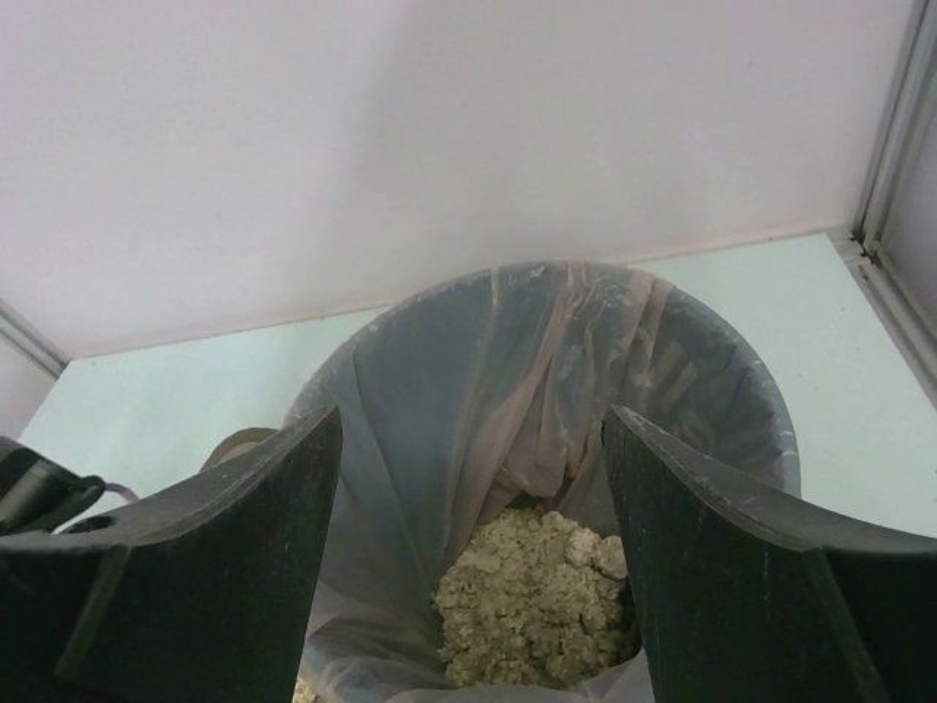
- the bagged bin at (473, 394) along-axis offset from the gripper tips: 5.1 inches.
